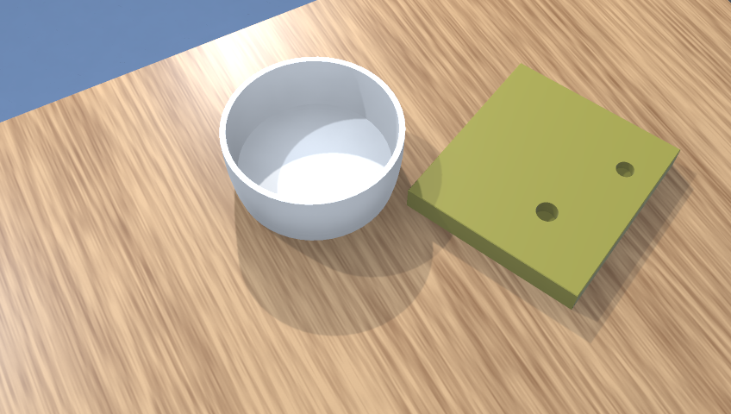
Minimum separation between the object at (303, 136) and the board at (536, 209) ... 0.010 m
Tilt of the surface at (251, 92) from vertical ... 1 degree
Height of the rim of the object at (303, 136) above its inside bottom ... 0.042 m
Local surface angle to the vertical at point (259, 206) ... 3 degrees
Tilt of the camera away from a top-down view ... 32 degrees
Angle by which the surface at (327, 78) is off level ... 88 degrees
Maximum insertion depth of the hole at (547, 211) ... 0.011 m
